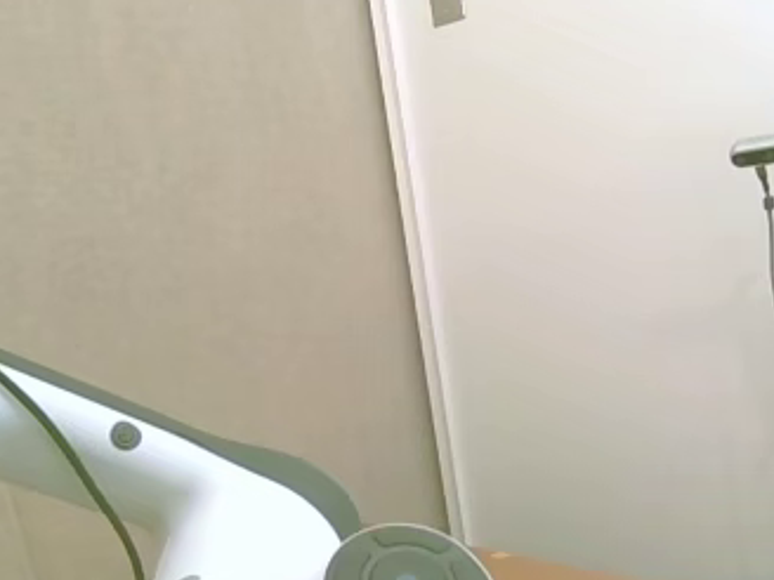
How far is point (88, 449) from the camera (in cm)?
42.6
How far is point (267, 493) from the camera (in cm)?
45.7
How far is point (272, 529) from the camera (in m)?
0.44
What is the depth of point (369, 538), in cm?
39.3
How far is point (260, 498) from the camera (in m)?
0.45
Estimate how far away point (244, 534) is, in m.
0.44
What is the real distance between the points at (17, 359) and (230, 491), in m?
0.11
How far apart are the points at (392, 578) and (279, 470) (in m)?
0.12
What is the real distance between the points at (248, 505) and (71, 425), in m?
0.09
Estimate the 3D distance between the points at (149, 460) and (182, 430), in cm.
2.5
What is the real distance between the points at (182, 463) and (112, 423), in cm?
3.8
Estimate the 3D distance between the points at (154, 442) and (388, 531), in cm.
13.1
